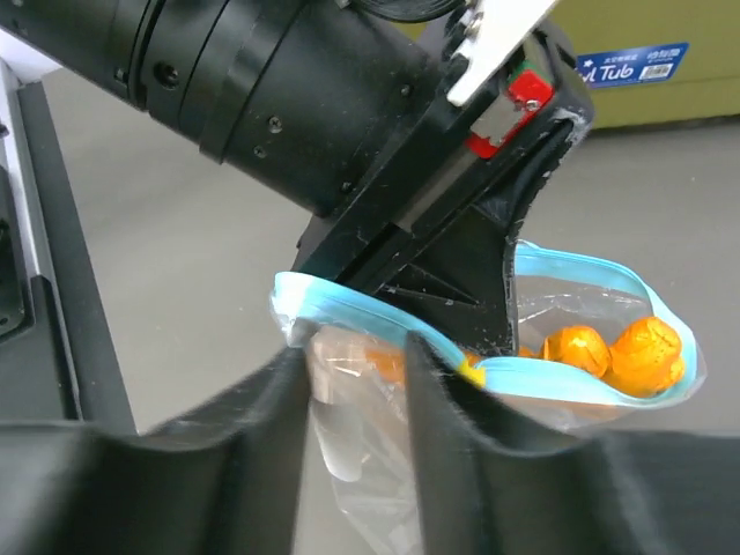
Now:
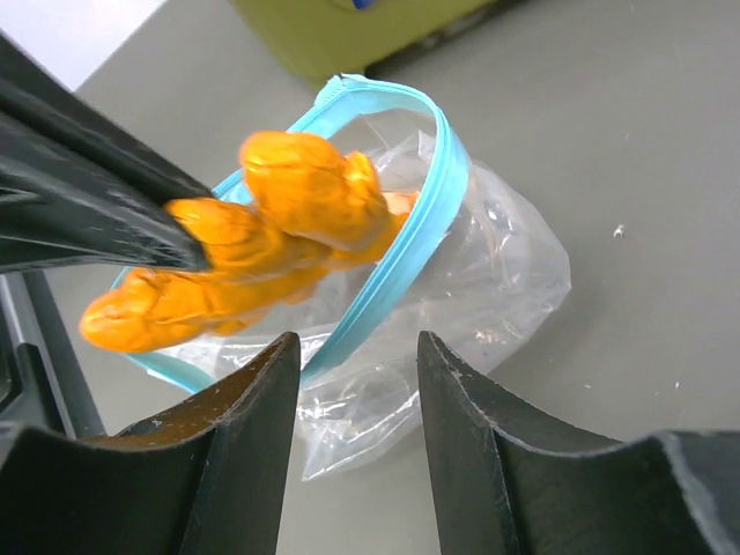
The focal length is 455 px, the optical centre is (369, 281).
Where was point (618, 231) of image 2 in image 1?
hidden
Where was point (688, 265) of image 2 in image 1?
[703, 404]
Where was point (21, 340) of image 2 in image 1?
[37, 272]
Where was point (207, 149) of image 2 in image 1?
hidden
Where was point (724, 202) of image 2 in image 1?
[737, 363]
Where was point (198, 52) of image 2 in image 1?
hidden
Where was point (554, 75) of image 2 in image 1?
[623, 209]
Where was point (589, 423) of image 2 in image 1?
hidden
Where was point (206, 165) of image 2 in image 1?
hidden
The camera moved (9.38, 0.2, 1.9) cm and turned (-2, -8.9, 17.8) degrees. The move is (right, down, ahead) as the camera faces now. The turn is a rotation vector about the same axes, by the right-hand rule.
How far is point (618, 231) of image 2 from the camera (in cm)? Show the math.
Same point in image 1: hidden, so can't triangulate
Depth by eye ≈ 22.5 cm
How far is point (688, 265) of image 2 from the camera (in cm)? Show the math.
Same point in image 1: (703, 404)
Lens distortion: small
Without the rotation = (703, 404) rotated by (2, 8.9, -17.8) degrees = (848, 269)
Shift in x = 848 − 688 = 160 px
Pixels from centre = 848 − 369 = 479 px
Depth = (focal length × move right − pixels from centre × move ahead) / shift = (455 × 9.38 − 479 × 1.9) / 160 = (4267.9 − 910.1) / 160 = 3357.8 / 160 = 21.0 cm
